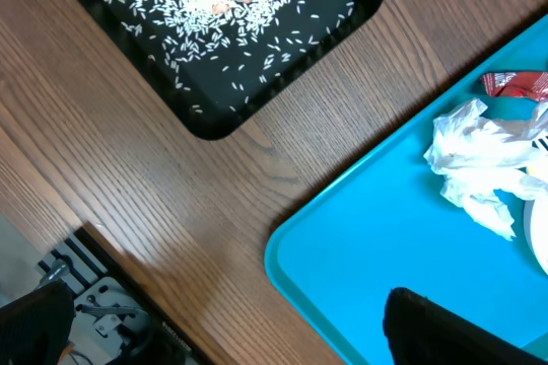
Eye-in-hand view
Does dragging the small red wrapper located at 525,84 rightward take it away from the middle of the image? yes
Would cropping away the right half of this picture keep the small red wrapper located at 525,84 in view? no
